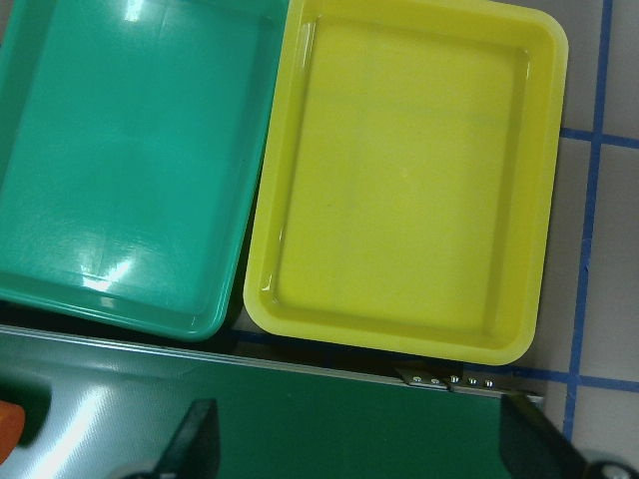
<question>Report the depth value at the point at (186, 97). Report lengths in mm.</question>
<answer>Estimated at 443 millimeters.</answer>
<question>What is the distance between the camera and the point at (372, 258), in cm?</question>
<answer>Its depth is about 44.2 centimeters.</answer>
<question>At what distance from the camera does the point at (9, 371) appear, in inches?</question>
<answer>About 14.1 inches.</answer>
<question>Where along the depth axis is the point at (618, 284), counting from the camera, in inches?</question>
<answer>Roughly 17.8 inches.</answer>
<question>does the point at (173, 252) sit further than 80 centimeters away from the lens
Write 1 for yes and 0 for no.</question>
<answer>0</answer>
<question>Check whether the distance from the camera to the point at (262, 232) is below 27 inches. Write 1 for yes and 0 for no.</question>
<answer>1</answer>
